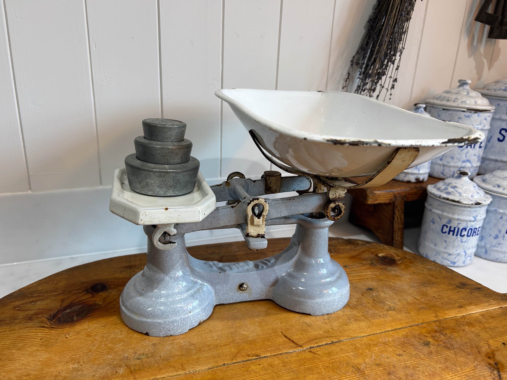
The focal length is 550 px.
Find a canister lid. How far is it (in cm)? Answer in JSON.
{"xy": [459, 190], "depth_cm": 89.7}
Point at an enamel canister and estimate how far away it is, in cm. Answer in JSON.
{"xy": [465, 114], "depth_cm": 95.4}
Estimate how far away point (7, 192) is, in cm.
79.4
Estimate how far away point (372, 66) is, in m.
0.913
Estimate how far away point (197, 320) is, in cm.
66.9
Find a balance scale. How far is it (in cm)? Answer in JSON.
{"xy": [317, 203], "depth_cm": 68.2}
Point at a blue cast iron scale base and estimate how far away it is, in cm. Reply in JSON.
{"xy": [217, 283], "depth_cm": 70.4}
